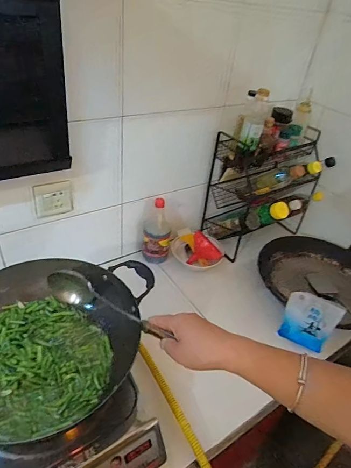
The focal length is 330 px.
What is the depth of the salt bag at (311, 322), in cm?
82.3
